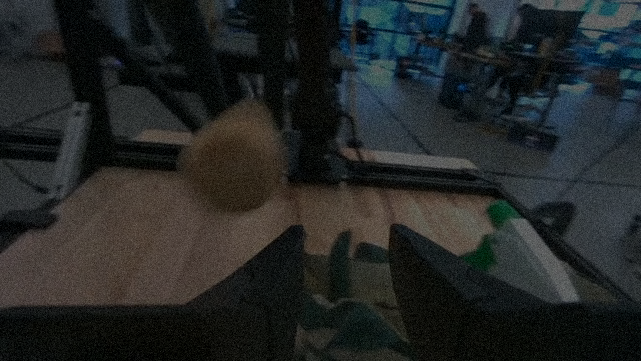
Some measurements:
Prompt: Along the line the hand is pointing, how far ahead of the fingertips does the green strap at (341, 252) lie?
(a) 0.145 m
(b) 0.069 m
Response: b

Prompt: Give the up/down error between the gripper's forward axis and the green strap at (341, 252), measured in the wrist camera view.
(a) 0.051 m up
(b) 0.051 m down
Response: b

